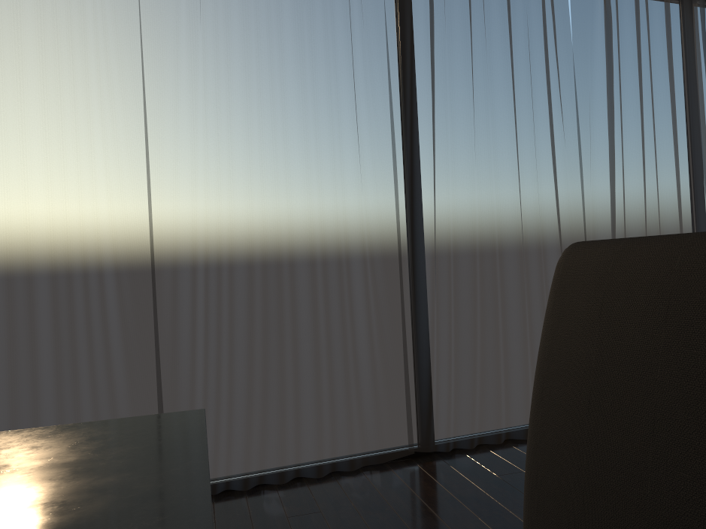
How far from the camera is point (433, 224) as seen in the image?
10.3 feet

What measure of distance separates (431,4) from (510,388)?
1.96 m

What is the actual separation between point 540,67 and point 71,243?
2402mm

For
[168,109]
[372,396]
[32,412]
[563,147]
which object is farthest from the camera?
[563,147]

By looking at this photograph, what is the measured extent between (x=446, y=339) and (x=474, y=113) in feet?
3.72

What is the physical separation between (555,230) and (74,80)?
7.65 feet

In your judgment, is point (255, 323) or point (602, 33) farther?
point (602, 33)

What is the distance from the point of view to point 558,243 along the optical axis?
3388mm

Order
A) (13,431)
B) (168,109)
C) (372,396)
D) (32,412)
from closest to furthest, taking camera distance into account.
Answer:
(13,431), (32,412), (168,109), (372,396)

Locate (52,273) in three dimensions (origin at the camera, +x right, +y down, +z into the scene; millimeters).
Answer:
(-1171, 35, 2711)

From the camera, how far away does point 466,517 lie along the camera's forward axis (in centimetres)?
242

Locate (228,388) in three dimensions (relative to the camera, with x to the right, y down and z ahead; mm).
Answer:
(-529, 534, 2917)

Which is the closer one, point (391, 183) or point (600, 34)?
point (391, 183)

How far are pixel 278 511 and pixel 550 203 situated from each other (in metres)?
2.00

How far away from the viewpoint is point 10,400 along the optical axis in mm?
2661

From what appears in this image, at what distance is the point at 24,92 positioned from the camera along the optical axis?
2.62m

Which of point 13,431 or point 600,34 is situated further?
point 600,34

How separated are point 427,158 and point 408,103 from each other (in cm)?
29

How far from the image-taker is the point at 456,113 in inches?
129

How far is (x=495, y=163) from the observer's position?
3.37 metres

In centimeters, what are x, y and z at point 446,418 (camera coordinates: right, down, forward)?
(45, 75, 320)

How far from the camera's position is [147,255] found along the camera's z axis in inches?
110

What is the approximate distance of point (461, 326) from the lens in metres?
3.27
